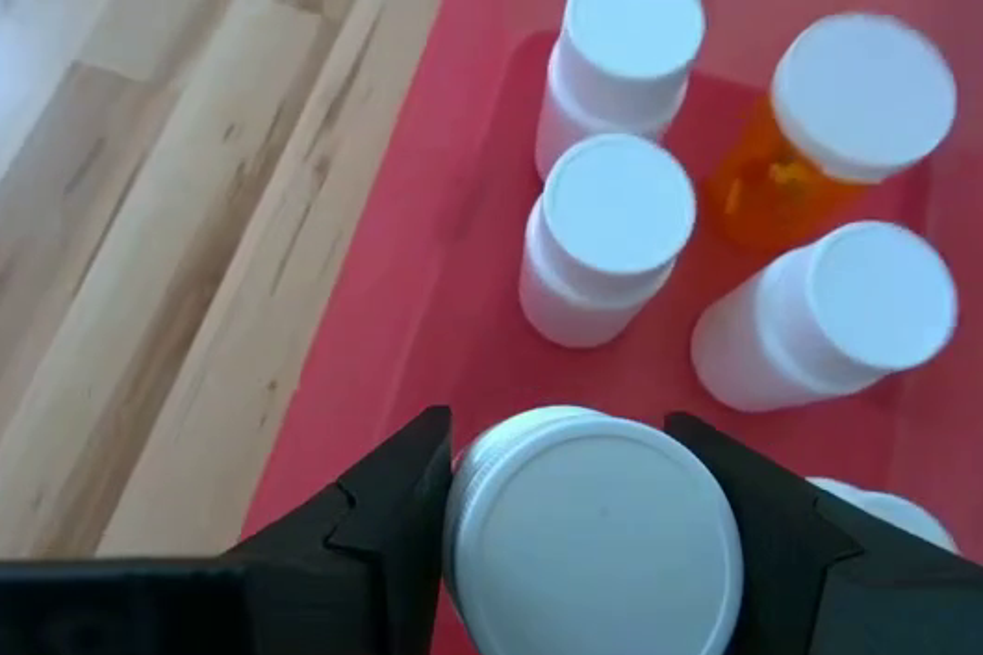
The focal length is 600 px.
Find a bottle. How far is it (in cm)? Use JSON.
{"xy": [852, 119], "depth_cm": 14.9}
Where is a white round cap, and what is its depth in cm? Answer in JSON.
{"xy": [596, 566], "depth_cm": 7.3}
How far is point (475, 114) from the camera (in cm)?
22.4
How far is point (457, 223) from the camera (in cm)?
21.4
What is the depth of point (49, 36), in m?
0.224
